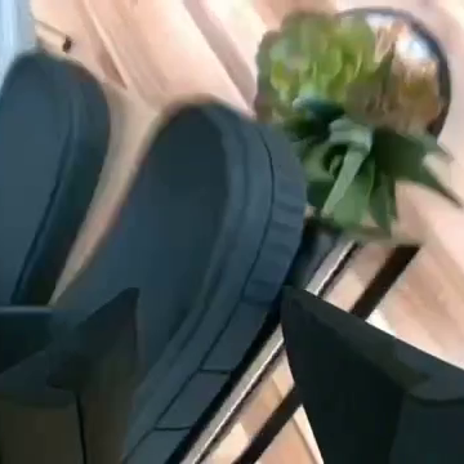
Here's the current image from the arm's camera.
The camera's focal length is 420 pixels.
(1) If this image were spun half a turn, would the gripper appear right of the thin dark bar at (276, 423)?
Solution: Yes
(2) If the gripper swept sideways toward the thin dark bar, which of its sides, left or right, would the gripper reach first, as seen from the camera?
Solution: Left
